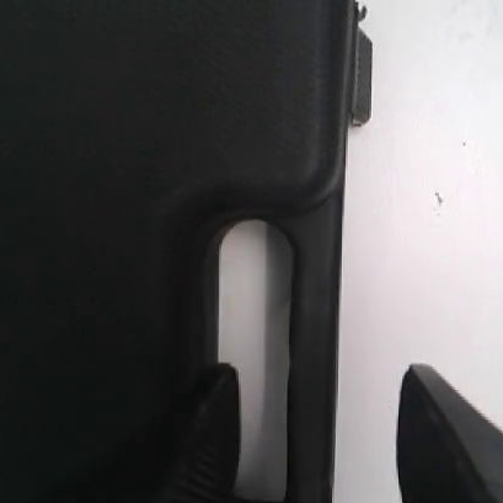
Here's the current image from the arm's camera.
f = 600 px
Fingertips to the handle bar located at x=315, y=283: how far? approx 6.1 cm
